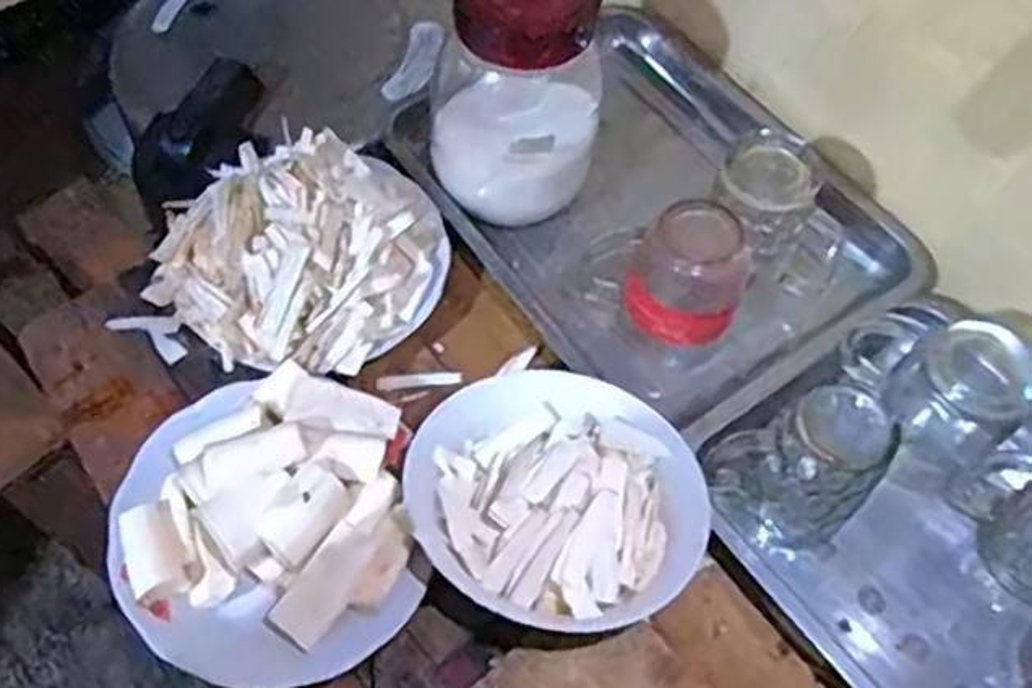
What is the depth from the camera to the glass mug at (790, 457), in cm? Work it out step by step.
Edge pixels: (720, 513), (893, 417)
Real size across the view: about 12.9 cm
Size in pixels = sqrt((893 - 720)^2 + (513 - 417)^2) = 198 px
Focal length: about 950 px
Distance = focal length * real size / size in pixels = 950 * 12.9 / 198 = 61.9 cm
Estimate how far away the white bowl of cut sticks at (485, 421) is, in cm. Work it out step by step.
Edge pixels: (403, 502), (710, 502)
Real size across the view: about 19.9 cm
Size in pixels = 710 - 403 = 307 px
Distance = focal length * real size / size in pixels = 950 * 19.9 / 307 = 61.6 cm
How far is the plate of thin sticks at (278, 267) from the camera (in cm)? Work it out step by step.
Edge pixels: (395, 168), (224, 368)
Real size across the view: about 19.6 cm
Size in pixels = sqrt((395 - 224)^2 + (368 - 168)^2) = 263 px
Distance = focal length * real size / size in pixels = 950 * 19.6 / 263 = 70.8 cm
